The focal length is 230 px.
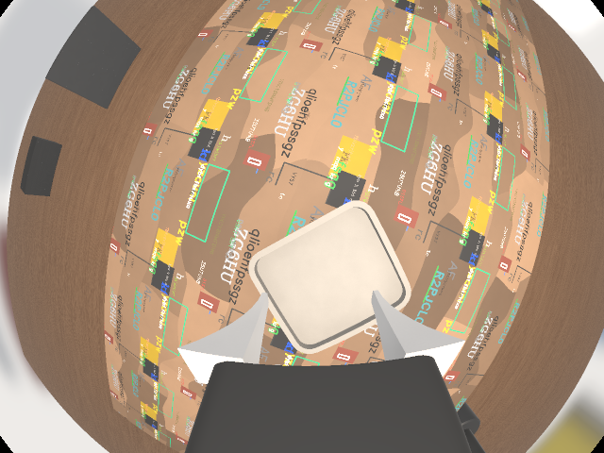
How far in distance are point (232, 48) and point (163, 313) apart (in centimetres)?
38.4

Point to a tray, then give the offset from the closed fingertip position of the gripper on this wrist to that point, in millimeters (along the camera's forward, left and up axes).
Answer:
(329, 277), offset (107, -19, -12)

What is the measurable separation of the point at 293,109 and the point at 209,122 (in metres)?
0.105

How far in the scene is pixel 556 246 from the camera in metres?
0.948

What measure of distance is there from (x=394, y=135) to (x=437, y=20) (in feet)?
0.891

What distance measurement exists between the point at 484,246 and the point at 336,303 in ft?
0.681

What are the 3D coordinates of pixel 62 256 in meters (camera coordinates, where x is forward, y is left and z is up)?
(1.201, 2.101, -0.261)

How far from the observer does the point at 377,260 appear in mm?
237

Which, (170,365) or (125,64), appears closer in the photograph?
(170,365)

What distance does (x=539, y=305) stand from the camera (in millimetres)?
966

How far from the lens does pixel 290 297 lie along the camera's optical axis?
0.243 metres

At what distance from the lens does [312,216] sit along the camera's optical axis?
0.243m

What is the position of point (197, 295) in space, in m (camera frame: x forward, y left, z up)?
(0.254, 0.129, -0.086)

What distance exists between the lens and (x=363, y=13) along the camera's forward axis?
0.232 m

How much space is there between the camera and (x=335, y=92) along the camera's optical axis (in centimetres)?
23.8

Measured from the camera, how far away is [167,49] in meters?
1.101
